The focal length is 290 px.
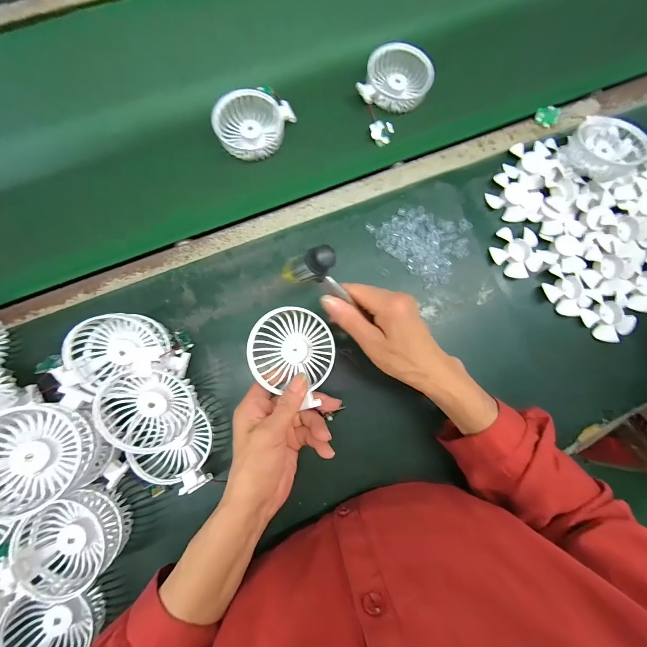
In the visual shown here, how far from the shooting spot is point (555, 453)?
10.61 inches

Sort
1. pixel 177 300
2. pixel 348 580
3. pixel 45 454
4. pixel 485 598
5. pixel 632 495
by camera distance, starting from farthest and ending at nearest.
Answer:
pixel 632 495 > pixel 177 300 > pixel 45 454 > pixel 348 580 > pixel 485 598

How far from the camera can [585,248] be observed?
15.70 inches

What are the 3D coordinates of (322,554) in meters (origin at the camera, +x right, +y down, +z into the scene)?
(-0.001, 0.209, 0.263)

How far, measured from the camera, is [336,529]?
28.6cm

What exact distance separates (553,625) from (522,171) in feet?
1.576

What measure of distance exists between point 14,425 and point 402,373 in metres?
0.367

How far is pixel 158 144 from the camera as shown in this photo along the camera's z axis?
0.457 metres

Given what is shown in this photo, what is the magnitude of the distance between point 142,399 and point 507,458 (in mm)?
363

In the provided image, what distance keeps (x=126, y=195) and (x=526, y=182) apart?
0.581 metres

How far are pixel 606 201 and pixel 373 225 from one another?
325 millimetres

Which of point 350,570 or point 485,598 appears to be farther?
point 350,570

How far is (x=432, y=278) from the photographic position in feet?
1.273

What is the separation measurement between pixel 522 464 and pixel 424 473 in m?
0.119

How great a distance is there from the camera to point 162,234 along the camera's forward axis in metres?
0.485

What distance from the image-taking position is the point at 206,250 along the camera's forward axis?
387 mm

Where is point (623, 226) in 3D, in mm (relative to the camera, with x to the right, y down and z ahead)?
(408, -132, 397)

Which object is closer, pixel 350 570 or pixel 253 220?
pixel 350 570

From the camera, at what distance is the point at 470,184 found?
41.5cm

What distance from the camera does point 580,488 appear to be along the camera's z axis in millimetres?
264

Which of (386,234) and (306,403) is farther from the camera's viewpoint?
(386,234)

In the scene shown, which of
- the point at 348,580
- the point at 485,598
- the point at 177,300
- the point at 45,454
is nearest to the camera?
the point at 485,598

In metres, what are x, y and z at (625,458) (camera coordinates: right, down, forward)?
(0.678, 0.303, 0.656)
